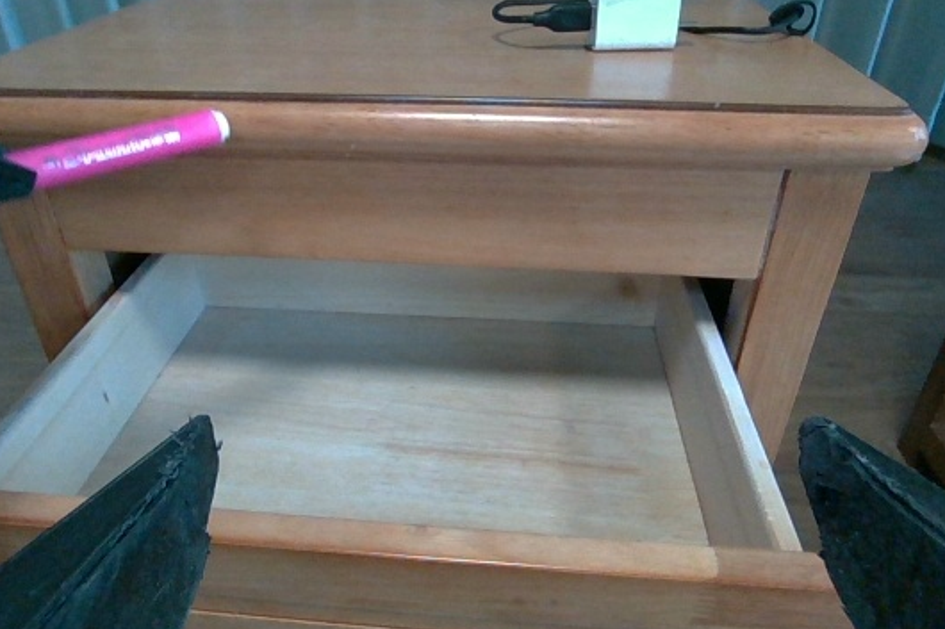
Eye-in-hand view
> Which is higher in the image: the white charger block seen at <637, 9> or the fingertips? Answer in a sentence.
The white charger block seen at <637, 9> is higher in the image.
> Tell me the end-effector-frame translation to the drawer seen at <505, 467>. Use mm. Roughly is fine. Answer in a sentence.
The move that takes the tool tip to the drawer seen at <505, 467>, in its own frame, is 29 millimeters right, 222 millimeters down and 215 millimeters forward.
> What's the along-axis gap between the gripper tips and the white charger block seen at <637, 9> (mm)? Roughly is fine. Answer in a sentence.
The gripper's remaining advance to be level with the white charger block seen at <637, 9> is 325 millimeters.
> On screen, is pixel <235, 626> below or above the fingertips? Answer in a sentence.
In the frame, pixel <235, 626> is below the fingertips.
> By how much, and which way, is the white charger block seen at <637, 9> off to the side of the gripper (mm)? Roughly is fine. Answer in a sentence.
Seen from the wrist camera, the white charger block seen at <637, 9> is offset from the fingertips by 98 millimeters right.
